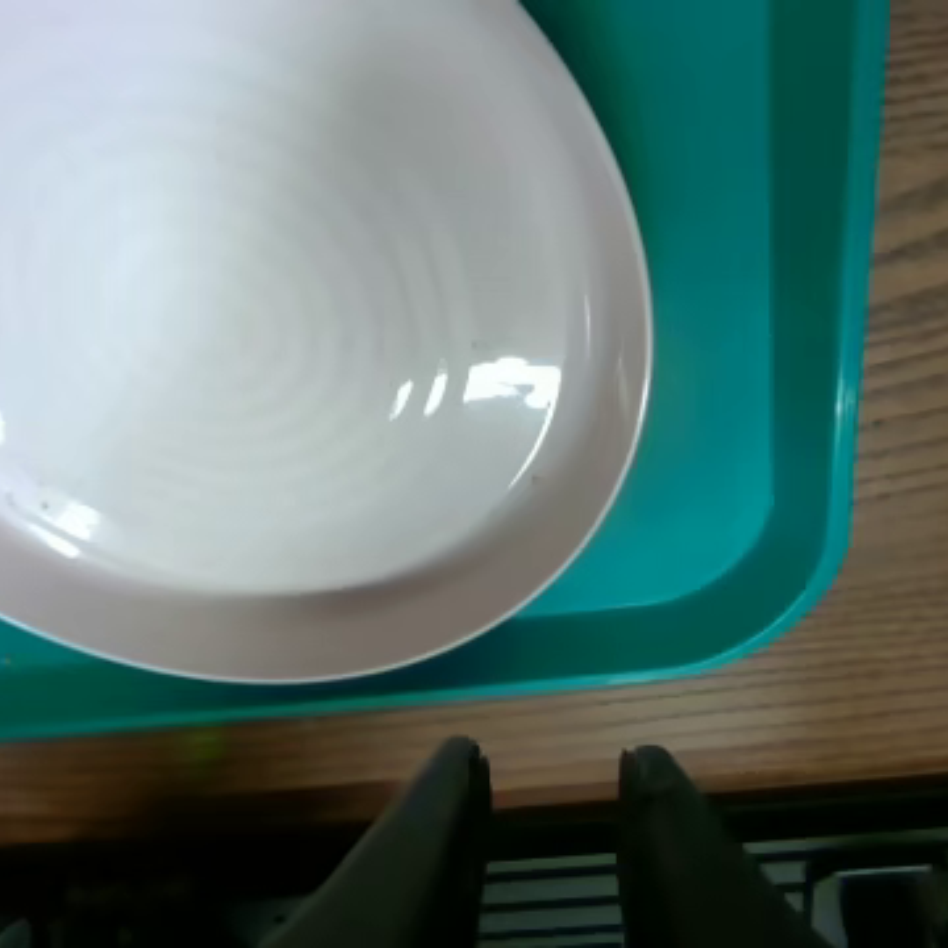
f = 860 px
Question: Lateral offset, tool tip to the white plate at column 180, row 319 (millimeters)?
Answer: left: 79

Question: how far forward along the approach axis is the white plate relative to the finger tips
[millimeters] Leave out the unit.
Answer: 107

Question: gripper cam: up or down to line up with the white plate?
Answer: up

